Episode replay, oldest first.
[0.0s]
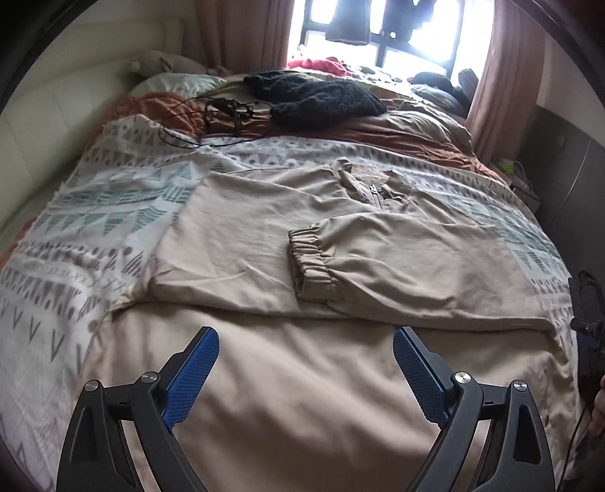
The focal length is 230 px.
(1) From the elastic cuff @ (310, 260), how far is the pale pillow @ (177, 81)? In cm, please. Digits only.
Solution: 87.8
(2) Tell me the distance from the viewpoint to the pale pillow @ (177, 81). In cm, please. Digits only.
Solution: 56.6
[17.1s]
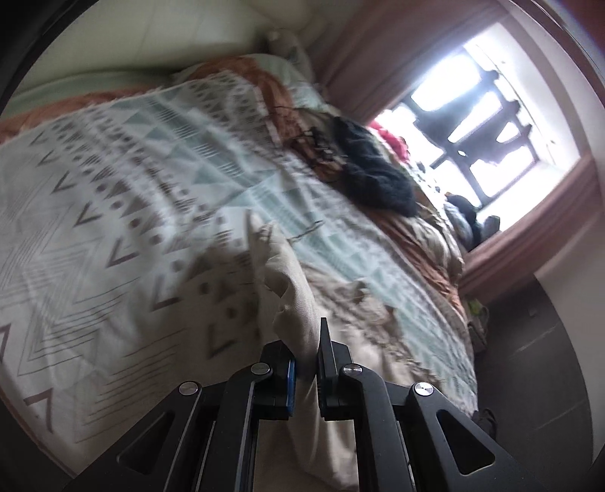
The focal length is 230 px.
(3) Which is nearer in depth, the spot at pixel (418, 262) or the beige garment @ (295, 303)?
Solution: beige garment @ (295, 303)
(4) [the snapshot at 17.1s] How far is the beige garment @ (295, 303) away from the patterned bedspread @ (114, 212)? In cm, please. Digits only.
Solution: 28.7
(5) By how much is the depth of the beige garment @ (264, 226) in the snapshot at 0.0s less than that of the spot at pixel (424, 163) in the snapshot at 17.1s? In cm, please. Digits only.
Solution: 155.0
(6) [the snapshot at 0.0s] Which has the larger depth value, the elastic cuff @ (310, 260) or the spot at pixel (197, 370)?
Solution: elastic cuff @ (310, 260)
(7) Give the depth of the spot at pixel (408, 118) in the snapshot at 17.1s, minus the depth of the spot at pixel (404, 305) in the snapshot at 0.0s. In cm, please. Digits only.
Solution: 161.5
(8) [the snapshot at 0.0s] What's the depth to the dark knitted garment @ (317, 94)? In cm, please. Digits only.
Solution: 62.8
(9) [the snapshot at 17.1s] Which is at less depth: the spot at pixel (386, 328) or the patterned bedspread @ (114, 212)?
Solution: patterned bedspread @ (114, 212)
